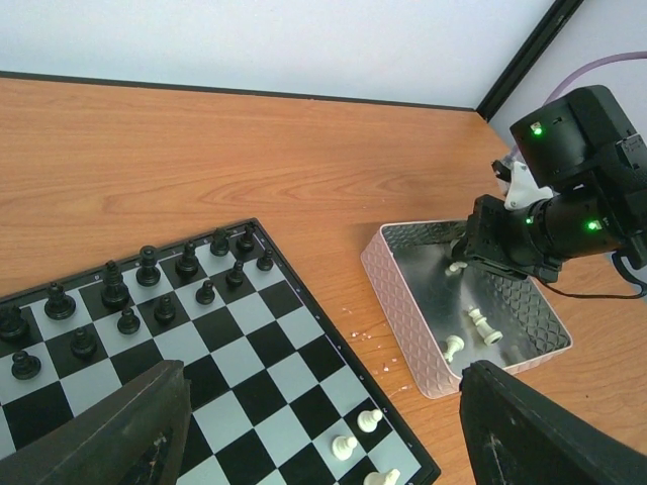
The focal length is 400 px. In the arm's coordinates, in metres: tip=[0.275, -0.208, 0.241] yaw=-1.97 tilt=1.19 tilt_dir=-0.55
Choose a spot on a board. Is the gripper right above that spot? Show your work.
Board: pixel (281, 386)
Where the gripper would land: below the picture
Gap right in the picture ≈ 0.039 m
Gap up in the picture ≈ 0.085 m
Picture right, in the arm's axes = (cos(yaw), sin(yaw)) = (cos(-1.97), sin(-1.97)) = (-0.389, -0.921)
Picture up, in the arm's axes = (-sin(yaw), cos(yaw)) = (0.921, -0.389)
Move = gap right × picture right + gap up × picture up = 0.039 × (-0.389, -0.921) + 0.085 × (0.921, -0.389) = (0.063, -0.069) m
New position = tip + move = (0.275, -0.208) + (0.063, -0.069) = (0.338, -0.277) m
Distance to move = √(0.063² + (-0.069)²) = 0.093 m
Lined up (within 0.02 m)? 0.093 ≥ 0.02, so no
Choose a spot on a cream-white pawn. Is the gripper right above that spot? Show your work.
Cream-white pawn: pixel (369, 418)
Where the gripper would land: below the picture
Gap right in the picture ≈ 0.109 m
Gap up in the picture ≈ 0.064 m
Picture right, in the arm's axes = (cos(yaw), sin(yaw)) = (cos(-1.97), sin(-1.97)) = (-0.389, -0.921)
Picture up, in the arm's axes = (-sin(yaw), cos(yaw)) = (0.921, -0.389)
Move = gap right × picture right + gap up × picture up = 0.109 × (-0.389, -0.921) + 0.064 × (0.921, -0.389) = (0.017, -0.125) m
New position = tip + move = (0.275, -0.208) + (0.017, -0.125) = (0.292, -0.333) m
Distance to move = √(0.017² + (-0.125)²) = 0.126 m
Lined up (within 0.02 m)? 0.126 ≥ 0.02, so no
